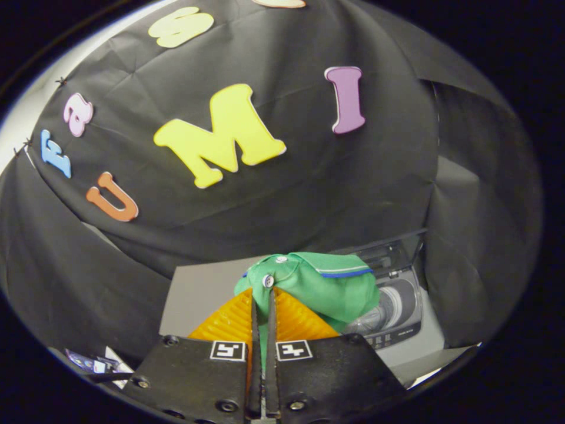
The green shirt @ (x=321, y=285) further away than the grey tabletop @ (x=198, y=295)? Answer in JSON.
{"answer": false}

From the camera, how far is the spot at (x=321, y=152), in mm? Answer in JSON.
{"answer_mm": 604}

What is the distance between the spot at (x=238, y=248) and the grey tabletop @ (x=198, y=295), measured point to point, in mm? Answer in JSON.
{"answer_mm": 553}

Find the distance between the spot at (x=238, y=248) and the camera. Answer in mm. Answer in JSON.
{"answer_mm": 1000}

distance the spot at (x=321, y=152) and the green shirt @ (x=321, y=285)
Answer in mm. Answer in JSON.
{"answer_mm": 561}

does the camera sit more than 200 millimeters from the spot at (x=151, y=128)
Answer in JSON.
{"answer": true}

What's the z-distance of the spot at (x=189, y=174) from the camera, in mm? Answer in JSON.
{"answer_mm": 610}

How far into the scene is the spot at (x=281, y=231), counting from the camera, in mm? Answer in JSON.
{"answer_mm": 932}

